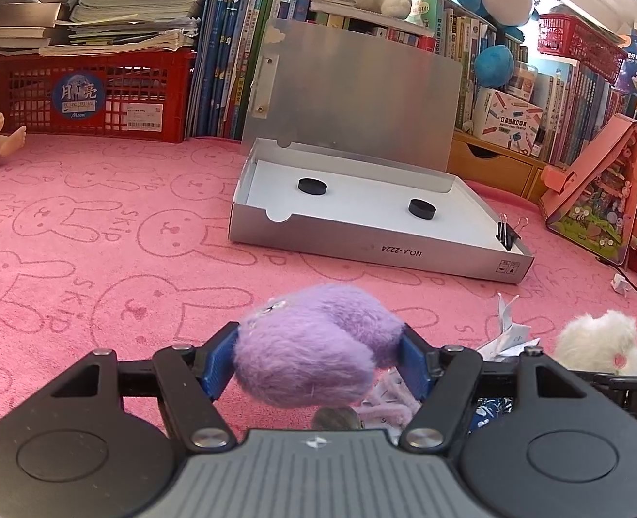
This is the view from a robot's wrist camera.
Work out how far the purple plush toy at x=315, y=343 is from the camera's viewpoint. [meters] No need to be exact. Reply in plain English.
Seen from the camera, the purple plush toy at x=315, y=343 lies at a depth of 0.11 meters.
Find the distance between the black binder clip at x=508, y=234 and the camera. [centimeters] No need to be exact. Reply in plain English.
Seen from the camera, the black binder clip at x=508, y=234 lies at a depth of 37 centimeters.
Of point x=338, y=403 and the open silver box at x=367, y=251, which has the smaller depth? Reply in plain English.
From the camera's viewpoint, the closer of point x=338, y=403 and the open silver box at x=367, y=251 is point x=338, y=403.
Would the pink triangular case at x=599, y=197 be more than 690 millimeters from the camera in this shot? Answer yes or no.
No.
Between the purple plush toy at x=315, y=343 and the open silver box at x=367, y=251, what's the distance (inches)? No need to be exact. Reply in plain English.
A string stretched from the purple plush toy at x=315, y=343 to the open silver box at x=367, y=251 would measure 8 inches.
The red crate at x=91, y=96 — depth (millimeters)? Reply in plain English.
From the lens, the red crate at x=91, y=96 is about 441 millimeters away.
